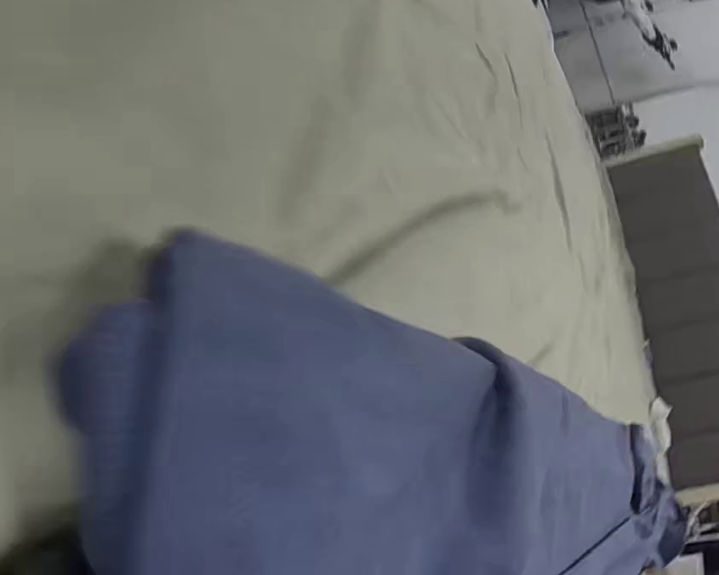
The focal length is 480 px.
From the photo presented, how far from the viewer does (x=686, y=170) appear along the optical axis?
4.308 feet

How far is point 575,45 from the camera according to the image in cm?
317.7

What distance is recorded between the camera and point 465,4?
0.348m

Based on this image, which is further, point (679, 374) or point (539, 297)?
point (679, 374)

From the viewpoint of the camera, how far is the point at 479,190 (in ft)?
0.864

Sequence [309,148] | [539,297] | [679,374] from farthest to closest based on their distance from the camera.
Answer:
[679,374] > [539,297] > [309,148]

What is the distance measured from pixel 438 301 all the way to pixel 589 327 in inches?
13.39

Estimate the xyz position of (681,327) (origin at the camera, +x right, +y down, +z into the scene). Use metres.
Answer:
(0.921, 0.116, 1.177)

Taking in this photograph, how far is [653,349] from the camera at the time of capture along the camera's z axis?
1211 mm

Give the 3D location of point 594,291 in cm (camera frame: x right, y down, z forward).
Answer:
(29.9, 0.4, 56.8)

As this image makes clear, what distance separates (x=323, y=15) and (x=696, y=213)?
1518 mm

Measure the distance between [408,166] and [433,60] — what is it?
96 mm

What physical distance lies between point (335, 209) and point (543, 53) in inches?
32.06

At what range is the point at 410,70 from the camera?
0.719ft

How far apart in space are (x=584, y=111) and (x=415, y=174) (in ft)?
10.662

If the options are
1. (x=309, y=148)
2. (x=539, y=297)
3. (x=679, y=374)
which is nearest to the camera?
(x=309, y=148)

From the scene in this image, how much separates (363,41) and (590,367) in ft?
1.239

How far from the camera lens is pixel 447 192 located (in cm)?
22.4

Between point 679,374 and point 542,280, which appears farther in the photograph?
point 679,374

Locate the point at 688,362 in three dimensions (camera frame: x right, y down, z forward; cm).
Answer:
(92.4, 21.7, 113.7)

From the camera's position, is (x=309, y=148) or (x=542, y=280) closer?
(x=309, y=148)

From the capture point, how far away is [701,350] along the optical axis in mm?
1123

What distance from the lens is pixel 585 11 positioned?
3.264 metres
